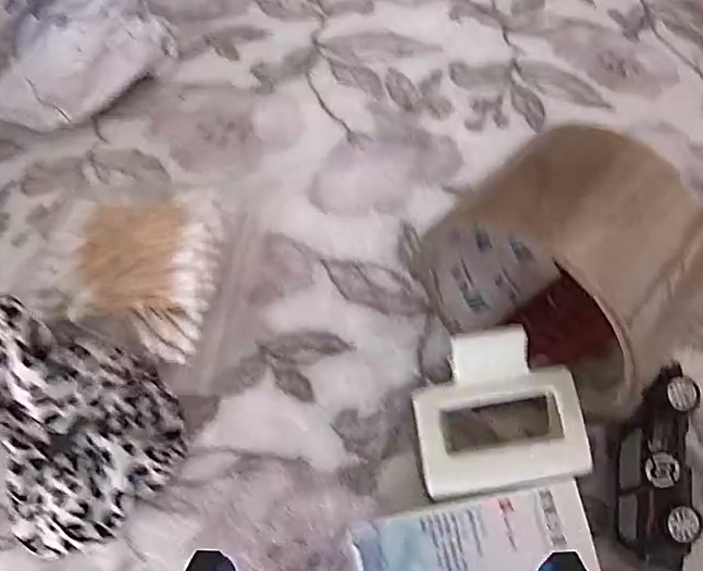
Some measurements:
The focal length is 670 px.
**Question:** Camera-to-pixel (180, 435) range? Tell me briefly.
**Answer:** Around 8.7 inches.

**Question:** camera distance: pixel (292, 165) less than pixel (701, 445)?
**Answer:** Nope.

**Question:** What's the depth to pixel (423, 414)? Tell me briefly.
**Answer:** I'd estimate 7.9 inches.

**Question:** From the camera, how far is pixel (285, 106)? Tell me briefly.
**Answer:** Approximately 12.2 inches.

**Question:** Tell me the distance from the camera to pixel (13, 203). Tell me briefly.
**Answer:** Approximately 11.3 inches.

**Question:** Give an estimate of the distance between pixel (701, 445) and pixel (285, 106). Tell me briefly.
**Answer:** It comes to 9.2 inches.

